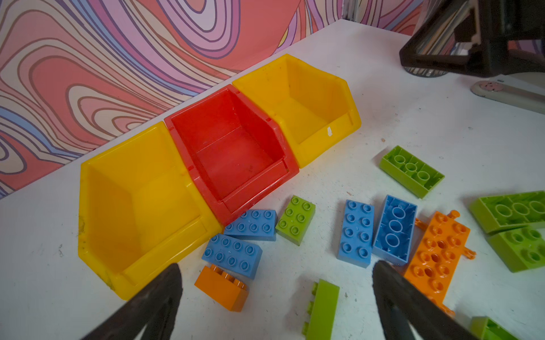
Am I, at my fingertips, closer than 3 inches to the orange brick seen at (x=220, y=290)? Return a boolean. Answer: False
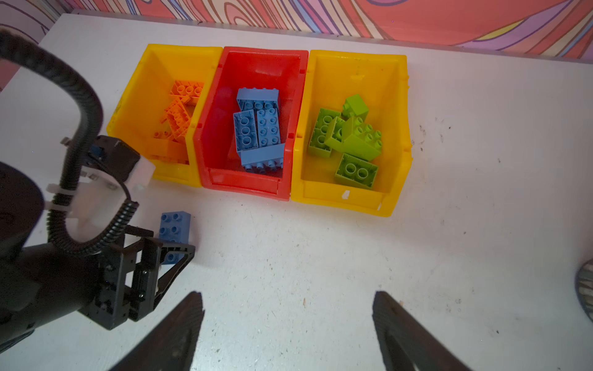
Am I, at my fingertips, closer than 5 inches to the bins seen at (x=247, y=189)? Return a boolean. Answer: False
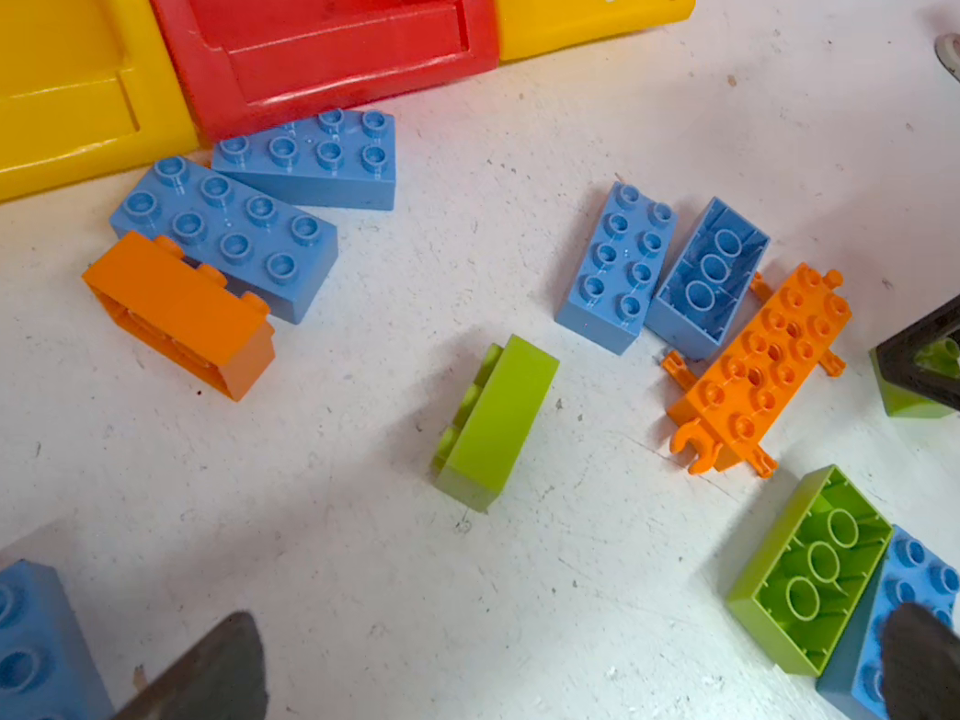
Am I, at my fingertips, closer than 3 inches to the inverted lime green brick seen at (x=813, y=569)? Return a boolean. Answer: False
